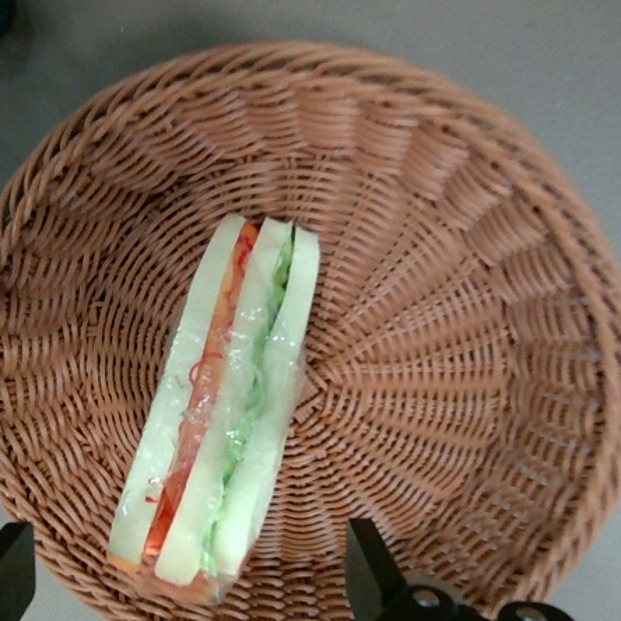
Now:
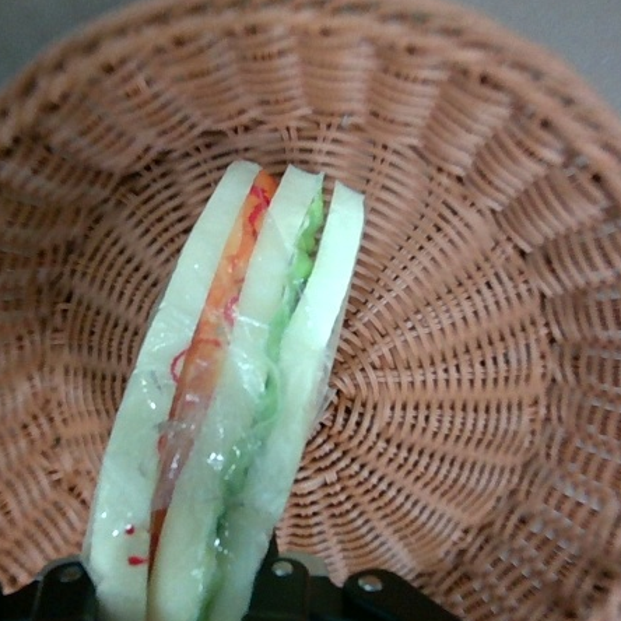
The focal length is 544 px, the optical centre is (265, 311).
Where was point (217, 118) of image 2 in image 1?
[229, 149]
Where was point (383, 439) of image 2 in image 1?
[366, 422]
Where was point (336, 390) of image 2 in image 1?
[325, 380]
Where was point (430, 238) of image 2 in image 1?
[407, 253]
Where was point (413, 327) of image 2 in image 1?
[392, 328]
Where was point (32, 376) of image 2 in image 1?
[70, 363]
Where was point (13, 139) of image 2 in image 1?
[62, 169]
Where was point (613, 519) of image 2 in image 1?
[555, 492]
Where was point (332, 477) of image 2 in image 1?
[322, 454]
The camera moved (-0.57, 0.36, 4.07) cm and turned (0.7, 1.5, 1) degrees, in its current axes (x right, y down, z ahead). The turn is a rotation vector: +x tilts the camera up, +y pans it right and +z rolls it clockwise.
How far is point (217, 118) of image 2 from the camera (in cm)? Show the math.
In image 1: (229, 149)
Lens distortion: small
With the camera's turn undone = (229, 149) rotated by (-0.7, -1.5, -1) degrees = (212, 157)
Disparity in y = 157 - 118 = 39 px
Pixels from centre = 157 - 311 = -154 px
Depth = (focal length * move down - pixels from centre * move ahead) / disparity = (544 * 0.36 - (-154) * 4.07) / 39 = (195.84 - (-626.78)) / 39 = 822.62 / 39 = 21.1 cm
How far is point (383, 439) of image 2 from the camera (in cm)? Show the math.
In image 1: (366, 422)
Lens distortion: small
With the camera's turn undone = (366, 422) rotated by (-0.7, -1.5, -1) degrees = (354, 427)
Disparity in x = 354 - 383 = -29 px
Pixels from centre = 354 - 265 = 89 px
Depth = (focal length * move right - pixels from centre * move ahead) / disparity = (544 * (-0.57) - 89 * 4.07) / (-29) = (-310.08 - 362.23) / (-29) = -672.31 / (-29) = 23.2 cm
